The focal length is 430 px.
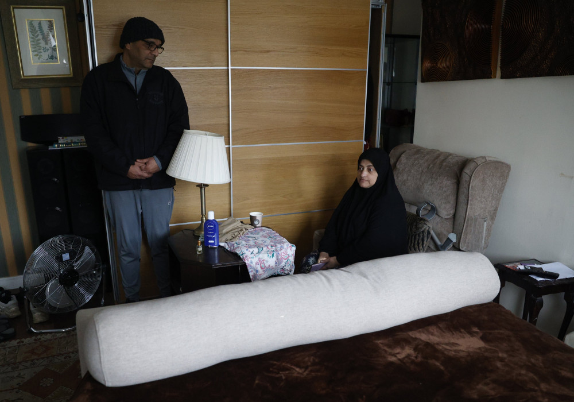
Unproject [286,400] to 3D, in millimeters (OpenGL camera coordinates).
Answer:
(-2, -471, -1019)

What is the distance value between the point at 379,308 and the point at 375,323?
45mm

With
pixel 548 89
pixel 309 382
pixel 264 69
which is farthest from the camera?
pixel 264 69

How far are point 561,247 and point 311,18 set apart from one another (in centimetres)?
206

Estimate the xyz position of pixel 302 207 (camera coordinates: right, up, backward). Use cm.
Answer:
(12, -5, -321)

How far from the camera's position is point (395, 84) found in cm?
448

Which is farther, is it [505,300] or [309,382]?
[505,300]

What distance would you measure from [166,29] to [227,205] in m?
1.17

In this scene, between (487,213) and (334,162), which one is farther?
(334,162)

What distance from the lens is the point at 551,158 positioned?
237 cm

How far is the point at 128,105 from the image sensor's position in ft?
7.97

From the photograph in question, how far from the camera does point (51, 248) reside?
246 centimetres

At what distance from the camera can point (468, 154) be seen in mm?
2951

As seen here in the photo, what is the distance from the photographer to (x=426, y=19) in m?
3.21

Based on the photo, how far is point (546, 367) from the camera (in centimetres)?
115

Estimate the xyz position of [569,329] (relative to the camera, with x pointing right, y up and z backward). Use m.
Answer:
(1.49, -0.68, -2.28)

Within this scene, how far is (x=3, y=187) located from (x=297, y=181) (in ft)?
6.78

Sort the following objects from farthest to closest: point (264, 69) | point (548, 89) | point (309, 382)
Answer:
point (264, 69) > point (548, 89) > point (309, 382)

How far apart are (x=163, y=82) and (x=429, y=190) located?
1.77 meters

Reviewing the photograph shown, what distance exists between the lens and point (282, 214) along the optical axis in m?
3.15

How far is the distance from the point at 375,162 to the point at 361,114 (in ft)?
3.03

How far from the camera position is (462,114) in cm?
298

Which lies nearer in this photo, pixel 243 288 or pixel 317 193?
pixel 243 288
